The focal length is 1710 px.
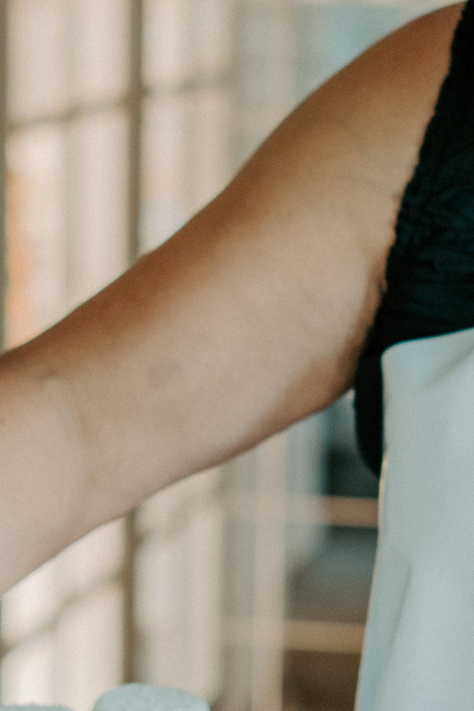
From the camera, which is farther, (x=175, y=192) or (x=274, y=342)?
(x=175, y=192)

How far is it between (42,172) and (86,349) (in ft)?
10.6

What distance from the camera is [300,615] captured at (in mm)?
5538

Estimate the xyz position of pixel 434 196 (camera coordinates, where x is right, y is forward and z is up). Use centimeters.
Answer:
(15, 130, 12)

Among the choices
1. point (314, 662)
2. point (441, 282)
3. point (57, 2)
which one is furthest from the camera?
point (314, 662)

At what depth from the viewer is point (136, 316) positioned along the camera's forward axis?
132cm

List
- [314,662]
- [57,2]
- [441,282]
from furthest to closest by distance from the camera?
[314,662] → [57,2] → [441,282]

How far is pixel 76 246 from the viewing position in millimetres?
4826

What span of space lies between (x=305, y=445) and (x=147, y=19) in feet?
4.63

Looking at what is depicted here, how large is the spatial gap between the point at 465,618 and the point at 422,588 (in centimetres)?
4

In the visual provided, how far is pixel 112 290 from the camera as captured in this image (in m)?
1.35

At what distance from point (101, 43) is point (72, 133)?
37 centimetres

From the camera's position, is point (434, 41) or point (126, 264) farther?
point (126, 264)

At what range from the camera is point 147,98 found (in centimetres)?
522

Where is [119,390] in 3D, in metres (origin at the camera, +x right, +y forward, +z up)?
(-0.09, 1.31, -0.03)

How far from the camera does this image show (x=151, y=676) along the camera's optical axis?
17.5 ft

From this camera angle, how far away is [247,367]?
52.4 inches

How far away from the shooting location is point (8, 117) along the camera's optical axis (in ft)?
13.9

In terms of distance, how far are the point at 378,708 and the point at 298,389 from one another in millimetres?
259

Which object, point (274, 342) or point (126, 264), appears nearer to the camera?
point (274, 342)

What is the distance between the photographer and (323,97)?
1353 millimetres

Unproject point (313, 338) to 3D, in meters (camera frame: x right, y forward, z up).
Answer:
(0.06, 1.34, 0.01)

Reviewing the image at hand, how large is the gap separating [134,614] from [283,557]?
0.58 metres
